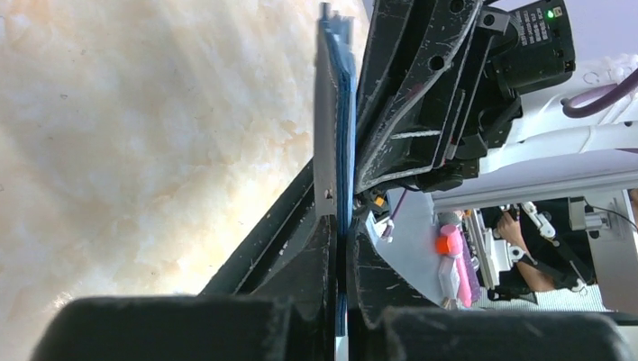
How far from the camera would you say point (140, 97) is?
0.766 ft

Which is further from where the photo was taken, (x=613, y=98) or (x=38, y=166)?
(x=613, y=98)

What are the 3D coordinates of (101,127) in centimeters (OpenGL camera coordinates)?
(-11.4, 2.8, -21.0)

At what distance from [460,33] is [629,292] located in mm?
1051

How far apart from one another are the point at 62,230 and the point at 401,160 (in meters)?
0.176

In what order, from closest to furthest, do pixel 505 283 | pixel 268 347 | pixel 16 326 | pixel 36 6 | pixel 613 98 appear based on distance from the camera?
pixel 268 347 → pixel 16 326 → pixel 36 6 → pixel 613 98 → pixel 505 283

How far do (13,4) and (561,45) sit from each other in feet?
1.034

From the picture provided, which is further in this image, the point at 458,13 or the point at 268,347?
the point at 458,13

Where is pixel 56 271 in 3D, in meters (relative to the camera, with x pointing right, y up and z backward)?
(-0.117, -0.041, -0.180)

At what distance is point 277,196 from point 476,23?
0.206 metres

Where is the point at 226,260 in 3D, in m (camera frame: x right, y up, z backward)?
(-0.064, -0.056, -0.276)

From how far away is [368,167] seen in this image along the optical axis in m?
0.181

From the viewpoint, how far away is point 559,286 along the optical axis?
54.37 inches

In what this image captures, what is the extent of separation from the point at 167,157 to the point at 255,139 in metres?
0.095

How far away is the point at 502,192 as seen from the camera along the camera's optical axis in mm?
812

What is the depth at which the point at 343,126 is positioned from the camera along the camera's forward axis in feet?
0.371

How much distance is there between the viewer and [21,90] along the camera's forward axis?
0.179m

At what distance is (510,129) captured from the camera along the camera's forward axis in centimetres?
33.5

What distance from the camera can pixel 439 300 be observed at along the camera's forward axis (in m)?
0.768

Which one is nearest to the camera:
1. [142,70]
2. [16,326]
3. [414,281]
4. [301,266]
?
[301,266]

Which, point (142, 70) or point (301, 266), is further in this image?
point (142, 70)

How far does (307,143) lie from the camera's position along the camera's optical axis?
405 mm

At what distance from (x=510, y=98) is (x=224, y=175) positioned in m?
0.230
